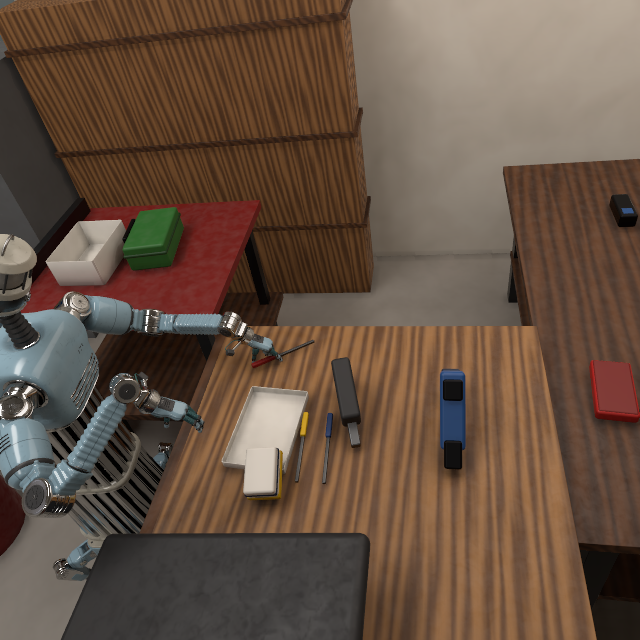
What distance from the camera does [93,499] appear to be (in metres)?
2.01

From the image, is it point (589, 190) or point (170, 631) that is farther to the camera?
point (589, 190)

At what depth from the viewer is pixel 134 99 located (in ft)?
9.45

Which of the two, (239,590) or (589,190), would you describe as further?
(589,190)

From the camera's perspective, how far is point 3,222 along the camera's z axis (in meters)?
3.04

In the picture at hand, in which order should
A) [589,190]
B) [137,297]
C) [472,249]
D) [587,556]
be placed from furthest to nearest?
[472,249] > [589,190] > [137,297] > [587,556]

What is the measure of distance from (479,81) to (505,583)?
8.228ft

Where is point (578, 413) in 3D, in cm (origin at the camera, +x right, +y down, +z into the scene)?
(80.3, 29.0, 172.6)

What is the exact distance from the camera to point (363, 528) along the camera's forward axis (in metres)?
1.49

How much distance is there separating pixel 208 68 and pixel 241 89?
18.2cm

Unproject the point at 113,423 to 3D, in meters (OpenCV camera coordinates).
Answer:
(-0.513, 0.257, 1.380)

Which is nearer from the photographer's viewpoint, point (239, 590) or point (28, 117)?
point (239, 590)

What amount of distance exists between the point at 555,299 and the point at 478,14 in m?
1.55

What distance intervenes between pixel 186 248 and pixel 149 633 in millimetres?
1586

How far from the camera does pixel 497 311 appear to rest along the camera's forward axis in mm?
3265

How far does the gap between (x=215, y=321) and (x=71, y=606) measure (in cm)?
145.8

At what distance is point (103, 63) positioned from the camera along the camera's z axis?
9.099 feet

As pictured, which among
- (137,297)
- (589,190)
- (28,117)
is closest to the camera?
(137,297)

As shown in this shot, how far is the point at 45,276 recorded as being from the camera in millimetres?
2446

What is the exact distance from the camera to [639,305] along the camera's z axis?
202.3 centimetres

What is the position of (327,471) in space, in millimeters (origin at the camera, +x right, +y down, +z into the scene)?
(22, 445, 1633)

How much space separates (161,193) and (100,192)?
38.6 centimetres

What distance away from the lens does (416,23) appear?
2788 millimetres
